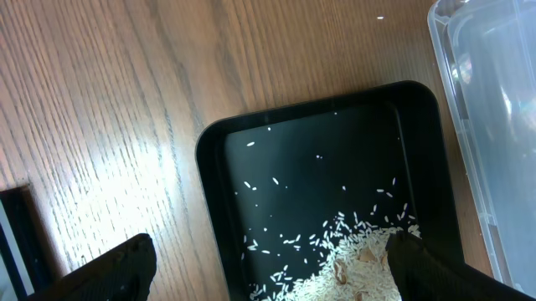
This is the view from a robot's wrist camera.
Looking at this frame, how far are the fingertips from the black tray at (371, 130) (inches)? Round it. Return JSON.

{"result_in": 7}

